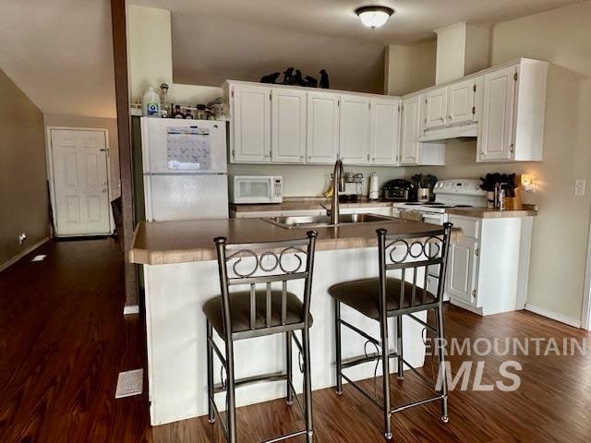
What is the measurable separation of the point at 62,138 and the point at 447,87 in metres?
6.53

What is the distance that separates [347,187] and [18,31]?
12.3 feet

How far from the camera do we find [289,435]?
5.09 ft

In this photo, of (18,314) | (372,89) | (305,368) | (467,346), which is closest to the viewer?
(305,368)

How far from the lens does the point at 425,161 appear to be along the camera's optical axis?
4.20 meters

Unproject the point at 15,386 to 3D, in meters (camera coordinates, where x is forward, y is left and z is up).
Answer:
(2.13, 1.55, -0.91)

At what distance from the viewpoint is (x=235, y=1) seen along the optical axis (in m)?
3.19

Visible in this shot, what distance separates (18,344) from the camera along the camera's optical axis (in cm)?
264

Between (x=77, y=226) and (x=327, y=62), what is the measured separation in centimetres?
544

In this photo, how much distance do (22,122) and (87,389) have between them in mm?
5022

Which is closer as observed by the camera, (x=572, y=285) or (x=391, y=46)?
(x=572, y=285)

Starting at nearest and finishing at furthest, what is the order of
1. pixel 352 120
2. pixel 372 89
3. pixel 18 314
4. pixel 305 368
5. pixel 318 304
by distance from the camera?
pixel 305 368 < pixel 318 304 < pixel 18 314 < pixel 352 120 < pixel 372 89

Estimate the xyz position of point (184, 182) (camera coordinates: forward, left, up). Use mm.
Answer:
(3312, 958, 338)

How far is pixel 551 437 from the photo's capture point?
1.74 metres

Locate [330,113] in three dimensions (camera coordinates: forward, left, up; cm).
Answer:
(411, -37, 116)

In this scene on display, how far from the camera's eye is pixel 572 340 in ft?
9.12

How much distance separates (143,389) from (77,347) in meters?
0.83

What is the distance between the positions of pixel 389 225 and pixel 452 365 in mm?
996

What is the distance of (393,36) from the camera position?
13.4ft

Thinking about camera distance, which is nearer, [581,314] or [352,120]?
[581,314]

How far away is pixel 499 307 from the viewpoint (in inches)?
130

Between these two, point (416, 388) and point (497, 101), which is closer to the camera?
point (416, 388)

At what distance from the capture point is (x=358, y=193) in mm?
4652
